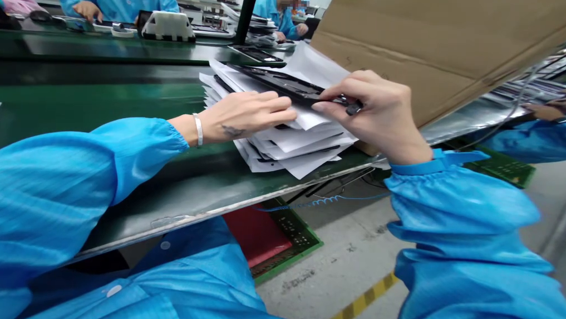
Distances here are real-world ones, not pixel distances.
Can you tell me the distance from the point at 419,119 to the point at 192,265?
517 mm

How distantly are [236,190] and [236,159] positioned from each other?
8.4 centimetres

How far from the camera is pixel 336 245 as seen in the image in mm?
1078

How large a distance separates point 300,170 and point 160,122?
25.3cm

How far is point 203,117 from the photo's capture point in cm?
20.3

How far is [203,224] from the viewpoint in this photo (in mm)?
374

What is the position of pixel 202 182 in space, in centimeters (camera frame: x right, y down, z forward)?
(-12.4, 4.8, 25.3)

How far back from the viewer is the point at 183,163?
27.0cm

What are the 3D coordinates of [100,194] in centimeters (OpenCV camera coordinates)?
(-16.7, 4.4, 11.8)

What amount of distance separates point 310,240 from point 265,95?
0.844 metres

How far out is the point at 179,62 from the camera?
3.575 feet

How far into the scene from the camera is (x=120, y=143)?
107 mm

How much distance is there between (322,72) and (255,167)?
29.6cm

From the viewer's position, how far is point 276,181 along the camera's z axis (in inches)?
12.38

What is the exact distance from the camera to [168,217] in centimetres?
18.8

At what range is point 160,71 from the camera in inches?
41.32

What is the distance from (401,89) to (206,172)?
10.50 inches

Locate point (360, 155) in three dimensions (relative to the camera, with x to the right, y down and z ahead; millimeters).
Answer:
(163, -11, 490)
